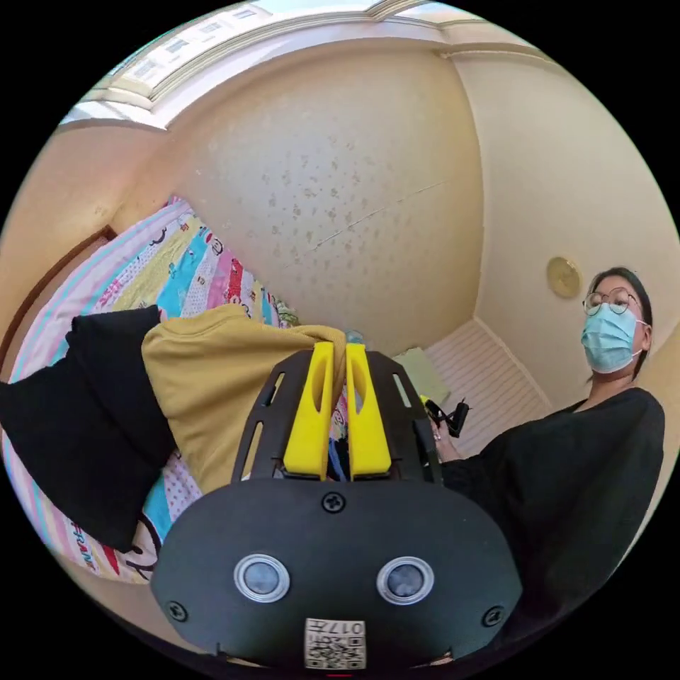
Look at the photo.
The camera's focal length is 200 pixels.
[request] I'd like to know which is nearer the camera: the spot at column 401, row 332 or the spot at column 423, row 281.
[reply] spot at column 423, row 281
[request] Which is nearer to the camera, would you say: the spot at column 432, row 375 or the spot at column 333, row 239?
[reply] spot at column 333, row 239
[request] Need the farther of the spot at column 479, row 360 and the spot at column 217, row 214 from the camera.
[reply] spot at column 479, row 360
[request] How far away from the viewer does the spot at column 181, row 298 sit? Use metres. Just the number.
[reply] 0.71
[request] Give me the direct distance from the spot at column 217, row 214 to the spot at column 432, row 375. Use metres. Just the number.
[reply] 3.15
